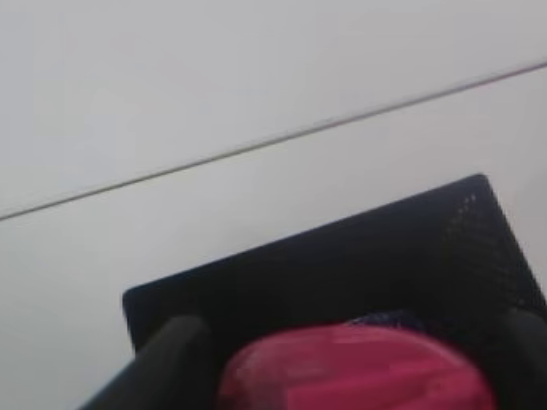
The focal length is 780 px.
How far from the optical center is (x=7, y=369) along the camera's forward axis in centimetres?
23.9

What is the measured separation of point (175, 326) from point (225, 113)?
0.17 metres

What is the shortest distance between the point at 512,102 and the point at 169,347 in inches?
8.04

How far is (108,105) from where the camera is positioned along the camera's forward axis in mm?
274

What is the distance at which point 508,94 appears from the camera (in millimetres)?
277

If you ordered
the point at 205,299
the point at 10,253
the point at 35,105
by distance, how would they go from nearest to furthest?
the point at 205,299
the point at 10,253
the point at 35,105

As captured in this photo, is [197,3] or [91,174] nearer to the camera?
[91,174]

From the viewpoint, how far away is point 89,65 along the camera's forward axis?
28.0 cm

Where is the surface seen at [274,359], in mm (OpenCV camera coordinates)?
(0, 21, 105)

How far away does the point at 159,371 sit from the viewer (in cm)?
10.0

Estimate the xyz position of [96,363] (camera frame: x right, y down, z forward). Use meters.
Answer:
(-0.052, 0.046, 0.240)

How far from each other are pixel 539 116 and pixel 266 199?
0.339 feet

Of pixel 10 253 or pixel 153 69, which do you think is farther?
pixel 153 69

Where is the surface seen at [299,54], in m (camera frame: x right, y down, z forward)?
(0.010, -0.055, 0.283)

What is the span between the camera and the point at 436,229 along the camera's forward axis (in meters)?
0.15

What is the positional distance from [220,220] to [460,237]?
4.78 inches

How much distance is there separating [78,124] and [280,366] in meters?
0.18

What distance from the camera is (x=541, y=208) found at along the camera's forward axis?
0.852 ft

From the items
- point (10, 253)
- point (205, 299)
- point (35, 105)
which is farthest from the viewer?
point (35, 105)

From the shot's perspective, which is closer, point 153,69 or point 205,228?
point 205,228

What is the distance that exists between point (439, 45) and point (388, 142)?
1.83 inches

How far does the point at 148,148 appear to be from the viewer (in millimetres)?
268

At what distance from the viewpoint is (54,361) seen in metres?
0.24
